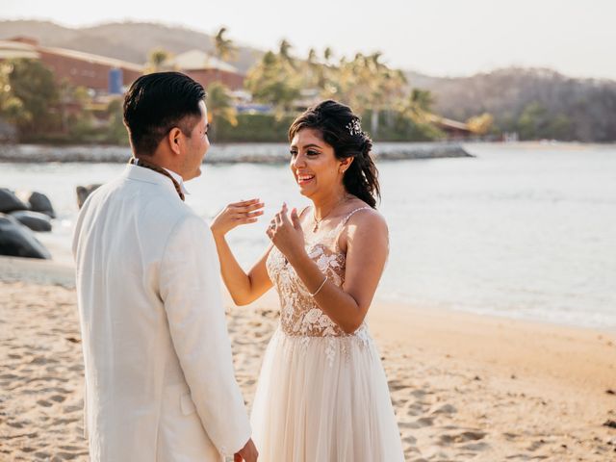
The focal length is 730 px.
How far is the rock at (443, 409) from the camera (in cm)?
525.8
